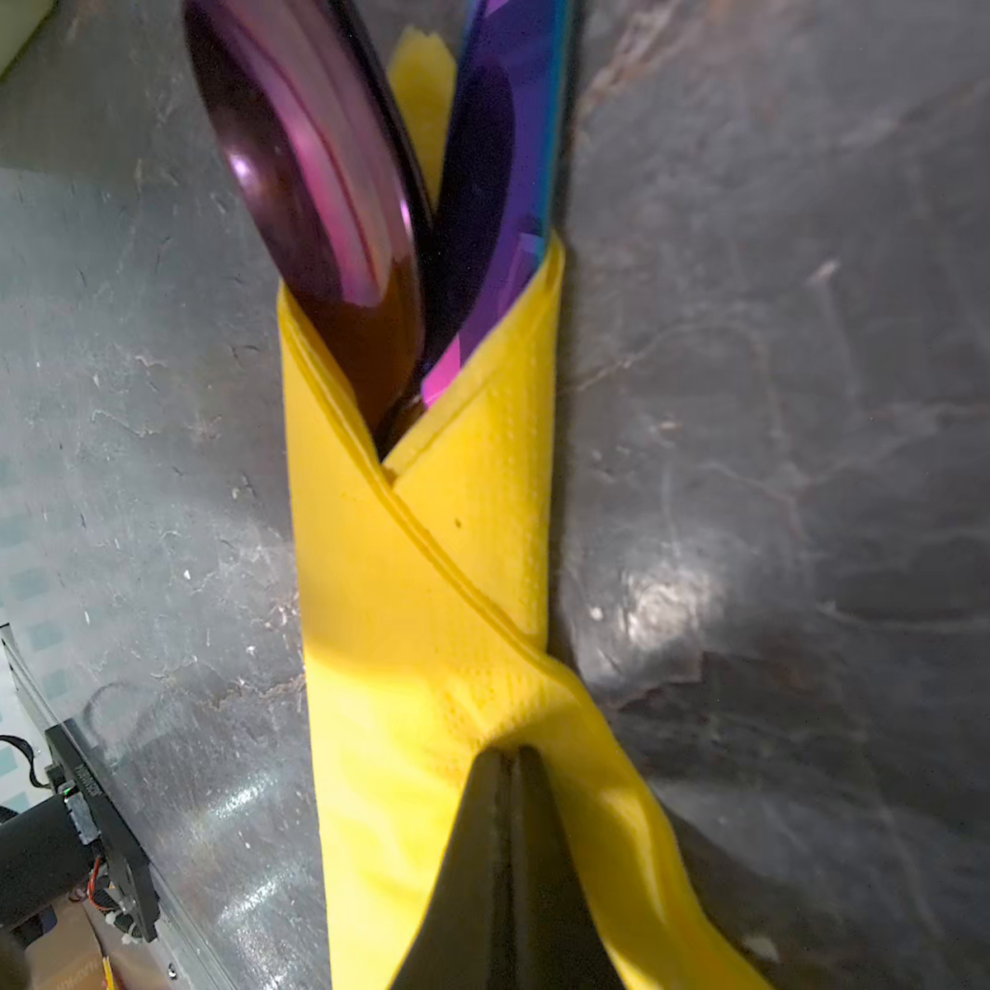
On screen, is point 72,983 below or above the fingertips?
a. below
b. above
a

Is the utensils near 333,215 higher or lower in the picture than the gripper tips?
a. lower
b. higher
b

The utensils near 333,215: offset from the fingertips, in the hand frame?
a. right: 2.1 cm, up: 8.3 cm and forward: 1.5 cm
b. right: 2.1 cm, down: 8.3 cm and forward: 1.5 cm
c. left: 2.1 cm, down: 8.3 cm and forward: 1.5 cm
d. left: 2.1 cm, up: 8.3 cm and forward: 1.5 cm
d

